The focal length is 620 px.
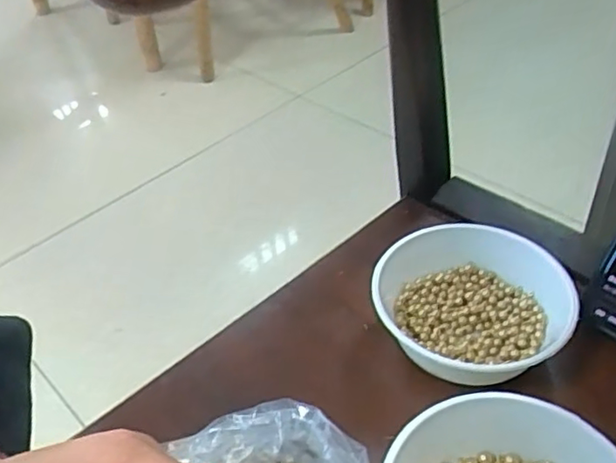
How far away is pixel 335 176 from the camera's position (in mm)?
1344

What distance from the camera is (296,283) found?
44.5 cm

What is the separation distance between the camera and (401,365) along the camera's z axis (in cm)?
38.0

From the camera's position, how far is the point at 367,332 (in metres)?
0.40

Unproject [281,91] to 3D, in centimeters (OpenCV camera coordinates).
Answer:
(-7.1, -37.3, 164.1)

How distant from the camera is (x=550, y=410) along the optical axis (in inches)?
11.75

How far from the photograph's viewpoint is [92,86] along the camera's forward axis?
203.5cm

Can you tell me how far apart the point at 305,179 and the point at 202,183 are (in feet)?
0.76

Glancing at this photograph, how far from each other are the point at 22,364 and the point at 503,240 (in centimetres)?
35.5

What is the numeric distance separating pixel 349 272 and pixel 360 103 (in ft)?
3.64

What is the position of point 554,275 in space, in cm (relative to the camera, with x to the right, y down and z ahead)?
(15.2, 2.7, 38.0)

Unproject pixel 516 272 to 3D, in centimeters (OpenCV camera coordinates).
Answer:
(13.4, 2.6, 39.5)

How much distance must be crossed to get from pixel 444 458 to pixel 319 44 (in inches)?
64.91

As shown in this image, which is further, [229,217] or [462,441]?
[229,217]

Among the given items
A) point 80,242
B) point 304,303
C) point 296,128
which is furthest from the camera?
point 296,128

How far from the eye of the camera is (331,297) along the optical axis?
0.43 metres

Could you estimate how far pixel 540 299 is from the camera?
1.264ft

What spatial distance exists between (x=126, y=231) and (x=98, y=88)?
90.4cm

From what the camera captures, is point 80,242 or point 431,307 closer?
point 431,307

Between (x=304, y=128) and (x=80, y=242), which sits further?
(x=304, y=128)

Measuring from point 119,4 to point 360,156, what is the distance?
109.6 cm

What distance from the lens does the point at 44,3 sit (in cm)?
249.5

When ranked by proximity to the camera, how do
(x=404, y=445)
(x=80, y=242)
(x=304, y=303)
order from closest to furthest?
1. (x=404, y=445)
2. (x=304, y=303)
3. (x=80, y=242)
